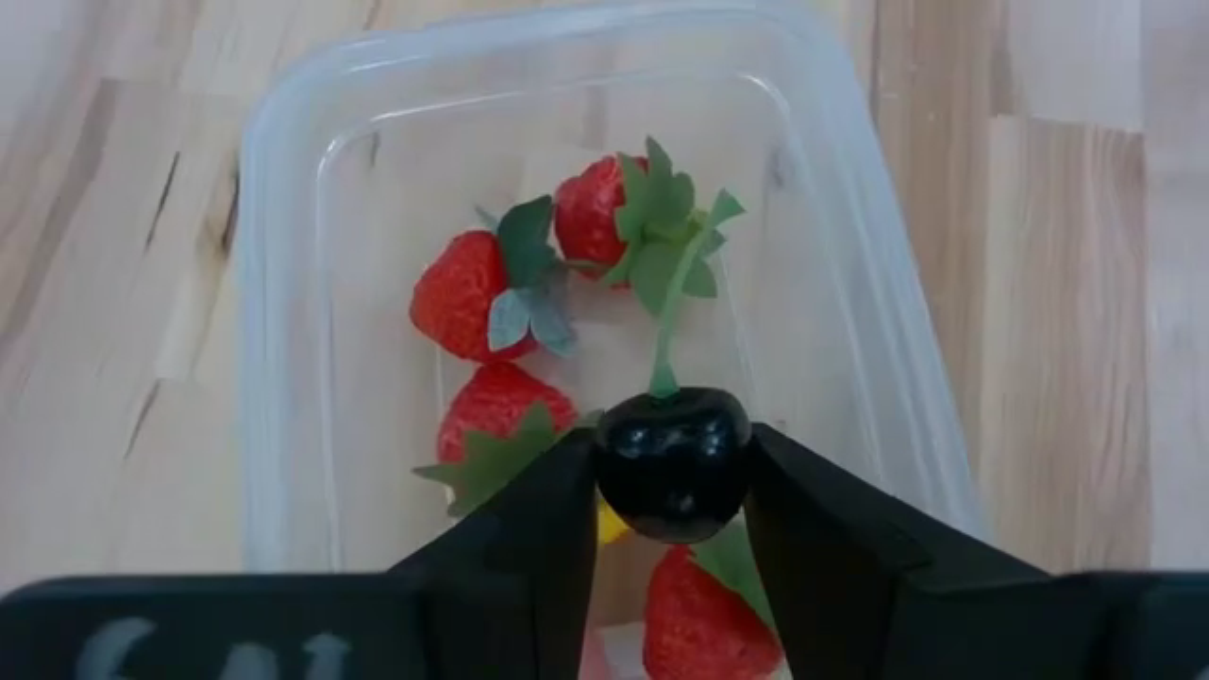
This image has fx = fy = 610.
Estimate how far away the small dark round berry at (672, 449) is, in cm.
9.4
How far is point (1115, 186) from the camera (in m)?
0.172
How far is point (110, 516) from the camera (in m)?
0.155
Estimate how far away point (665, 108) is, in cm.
17.9
